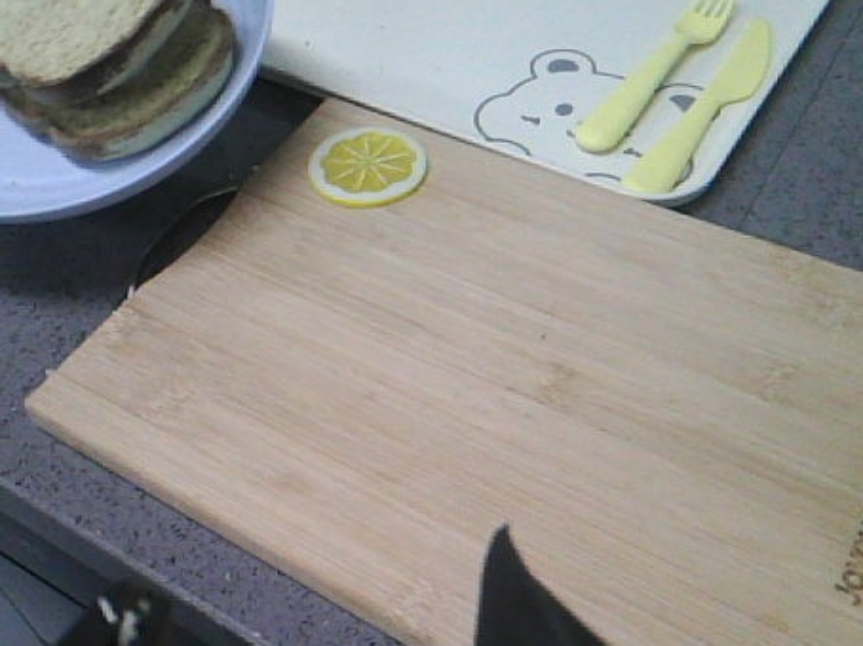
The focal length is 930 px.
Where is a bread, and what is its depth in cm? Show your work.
Position in the image: (128, 118)
Endpoints: (44, 134), (234, 38)
Size in pixels = √((234 - 44)² + (134 - 38)²) = 213 px
Real size ≈ 9.7 cm
Depth = focal length · real size / size in pixels = 930 · 9.7 / 213 = 42.4 cm
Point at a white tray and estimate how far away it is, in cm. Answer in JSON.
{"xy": [491, 48], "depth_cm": 54.0}
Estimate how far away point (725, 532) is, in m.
0.330
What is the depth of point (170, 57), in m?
0.408
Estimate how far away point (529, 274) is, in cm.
41.4
